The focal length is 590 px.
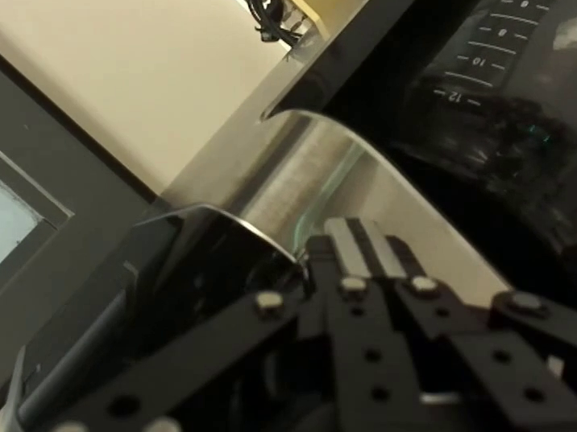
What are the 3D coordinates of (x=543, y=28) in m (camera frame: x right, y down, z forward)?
(0.109, -0.081, 0.261)

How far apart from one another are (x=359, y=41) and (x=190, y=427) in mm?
210

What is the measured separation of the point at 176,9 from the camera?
1.925ft

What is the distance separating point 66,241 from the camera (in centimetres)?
54.3

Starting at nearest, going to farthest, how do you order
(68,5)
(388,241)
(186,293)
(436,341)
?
(436,341)
(388,241)
(186,293)
(68,5)

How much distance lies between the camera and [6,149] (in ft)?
1.740

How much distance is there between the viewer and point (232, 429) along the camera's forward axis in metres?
0.113

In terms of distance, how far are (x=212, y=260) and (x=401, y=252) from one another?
2.59 inches

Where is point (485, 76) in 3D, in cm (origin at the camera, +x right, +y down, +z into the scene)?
(8.5, -6.1, 26.1)

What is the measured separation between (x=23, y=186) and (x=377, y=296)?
1.622 ft

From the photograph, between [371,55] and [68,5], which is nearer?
[371,55]

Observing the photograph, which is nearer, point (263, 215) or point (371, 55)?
point (263, 215)

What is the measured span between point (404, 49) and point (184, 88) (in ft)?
1.147

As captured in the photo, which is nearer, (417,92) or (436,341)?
(436,341)

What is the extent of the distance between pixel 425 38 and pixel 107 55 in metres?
0.380

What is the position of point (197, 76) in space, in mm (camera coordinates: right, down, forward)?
(-93, -142, 594)

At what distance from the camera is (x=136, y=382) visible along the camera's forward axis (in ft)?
0.314

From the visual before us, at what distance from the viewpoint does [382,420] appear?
0.275ft

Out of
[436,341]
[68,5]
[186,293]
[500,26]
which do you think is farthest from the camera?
[68,5]

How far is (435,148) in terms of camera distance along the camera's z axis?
0.858 ft

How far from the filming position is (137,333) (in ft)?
0.593

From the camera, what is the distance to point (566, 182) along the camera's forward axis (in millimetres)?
252

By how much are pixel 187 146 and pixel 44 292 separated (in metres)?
0.196
